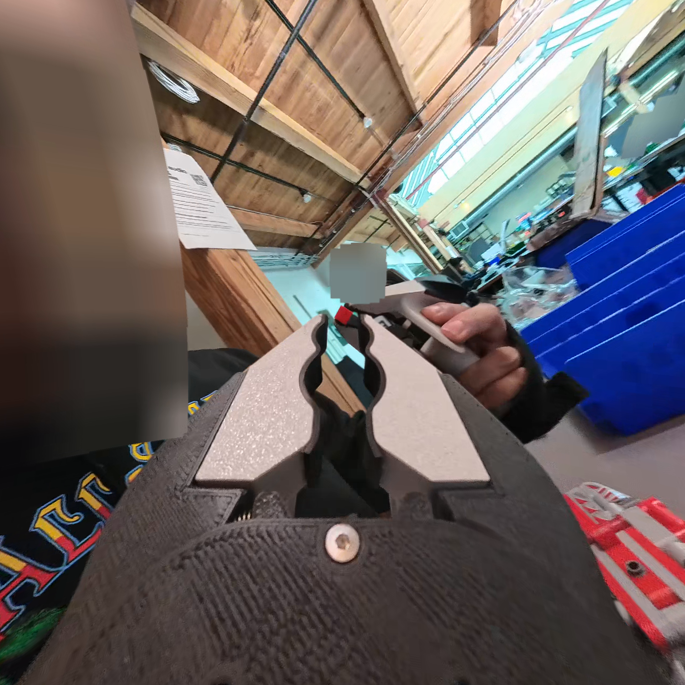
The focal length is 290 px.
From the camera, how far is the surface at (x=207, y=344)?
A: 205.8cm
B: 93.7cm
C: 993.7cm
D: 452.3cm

A

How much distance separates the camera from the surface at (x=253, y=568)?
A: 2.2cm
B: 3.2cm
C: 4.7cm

C

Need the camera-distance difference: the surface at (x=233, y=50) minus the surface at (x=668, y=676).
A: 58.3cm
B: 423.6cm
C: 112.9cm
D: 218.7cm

D

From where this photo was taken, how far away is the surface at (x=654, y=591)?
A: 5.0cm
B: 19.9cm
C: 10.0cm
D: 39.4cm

C

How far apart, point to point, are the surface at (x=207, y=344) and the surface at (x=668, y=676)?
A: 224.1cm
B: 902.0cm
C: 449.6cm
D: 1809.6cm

A

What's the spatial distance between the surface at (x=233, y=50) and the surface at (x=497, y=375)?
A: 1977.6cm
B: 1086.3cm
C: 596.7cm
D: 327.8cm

D

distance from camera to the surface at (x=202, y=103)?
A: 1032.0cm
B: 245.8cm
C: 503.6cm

B

